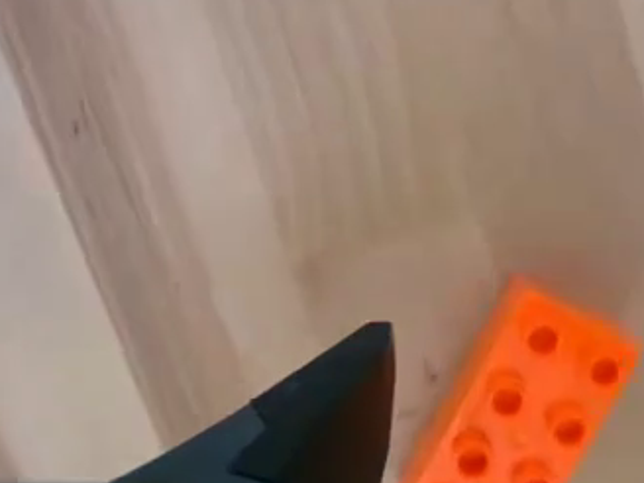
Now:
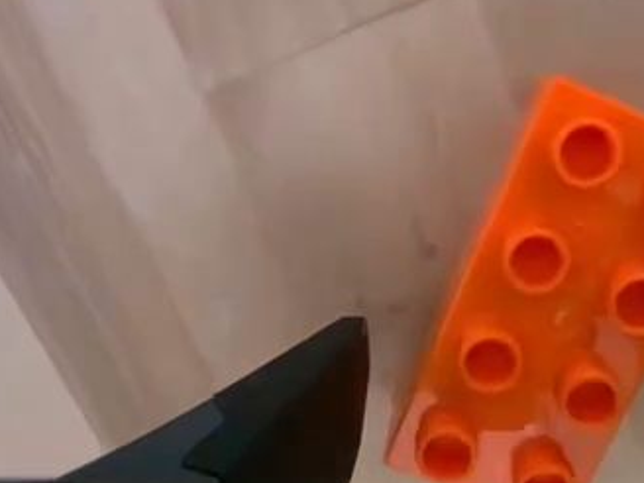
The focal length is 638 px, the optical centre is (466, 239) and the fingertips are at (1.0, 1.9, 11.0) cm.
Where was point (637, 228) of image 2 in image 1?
[571, 387]
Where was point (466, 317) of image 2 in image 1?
[460, 432]
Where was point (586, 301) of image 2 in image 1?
[537, 429]
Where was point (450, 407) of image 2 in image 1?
out of view
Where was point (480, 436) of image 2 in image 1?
out of view
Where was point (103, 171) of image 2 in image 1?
[216, 307]
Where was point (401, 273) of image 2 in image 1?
[412, 390]
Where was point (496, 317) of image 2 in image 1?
[480, 435]
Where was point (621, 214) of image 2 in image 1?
[562, 377]
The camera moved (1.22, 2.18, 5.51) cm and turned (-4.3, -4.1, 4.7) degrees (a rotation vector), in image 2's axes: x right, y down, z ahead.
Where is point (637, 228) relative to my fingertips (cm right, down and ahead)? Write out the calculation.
In image 1: (571, 387)
Lens distortion: small
Without the rotation = (571, 387) rotated by (4.3, 4.1, -4.7) degrees = (627, 328)
Parallax in y = 328 - 228 = 100 px
Pixels from centre = 328 - 239 = 89 px
Depth = (focal length * move down - pixels from centre * move ahead) / parallax = (638 * 2.18 - 89 * 5.51) / 100 = (1390.84 - 490.39) / 100 = 900.45 / 100 = 9.0 cm
Right of the camera = (x - centre x) * depth / focal length = (637 - 466) * 9.0 / 638 = 2.4 cm
Down from the camera = (y - centre y) * depth / focal length = (228 - 239) * 9.0 / 638 = -0.2 cm
Offset = (right, down, depth) - fingertips = (2.4, -0.2, 9.0) - (1.0, 1.9, 11.0) = (1.4, -2.1, -2.0) cm
If I closed now, would that point be between the fingertips? no
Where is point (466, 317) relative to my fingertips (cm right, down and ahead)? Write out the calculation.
In image 1: (460, 432)
Lens distortion: small
Without the rotation = (460, 432) rotated by (4.3, 4.1, -4.7) degrees = (519, 379)
Parallax in y = 379 - 317 = 62 px
Pixels from centre = 379 - 239 = 140 px
Depth = (focal length * move down - pixels from centre * move ahead) / parallax = (638 * 2.18 - 140 * 5.51) / 62 = (1390.84 - 771.4) / 62 = 619.44 / 62 = 10.0 cm
Right of the camera = (x - centre x) * depth / focal length = (466 - 466) * 10.0 / 638 = 0.0 cm
Down from the camera = (y - centre y) * depth / focal length = (317 - 239) * 10.0 / 638 = 1.2 cm
Offset = (right, down, depth) - fingertips = (0.0, 1.2, 10.0) - (1.0, 1.9, 11.0) = (-1.0, -0.7, -1.0) cm
If I closed now, would that point be between the fingertips? yes
